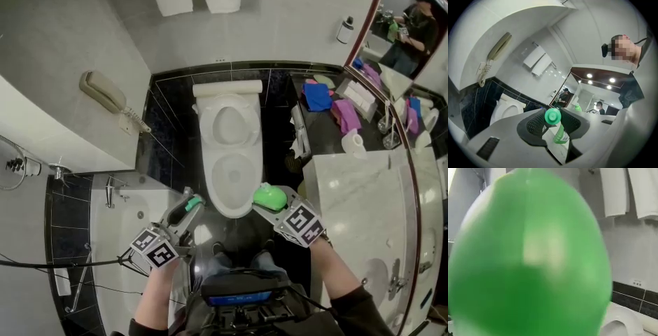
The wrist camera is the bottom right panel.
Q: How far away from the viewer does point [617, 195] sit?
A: Somewhere near 61.9 cm.
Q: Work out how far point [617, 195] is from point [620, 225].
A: 18.1 cm
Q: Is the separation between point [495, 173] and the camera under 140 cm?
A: Yes.
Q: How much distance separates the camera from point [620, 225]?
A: 71.1 cm.
